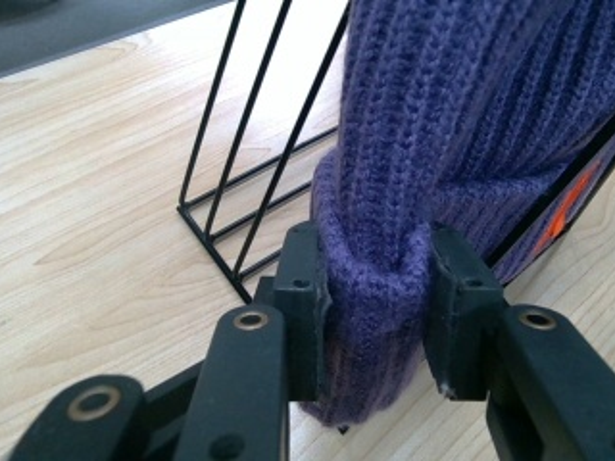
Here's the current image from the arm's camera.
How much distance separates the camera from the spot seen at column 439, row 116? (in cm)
7.1 centimetres
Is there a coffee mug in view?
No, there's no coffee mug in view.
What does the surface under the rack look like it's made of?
It looks like light wood or a wood-effect laminate.
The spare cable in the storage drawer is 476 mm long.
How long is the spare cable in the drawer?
476 mm
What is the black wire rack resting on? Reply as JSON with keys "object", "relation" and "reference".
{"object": "black wire rack", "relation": "on", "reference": "light wood-grain surface"}
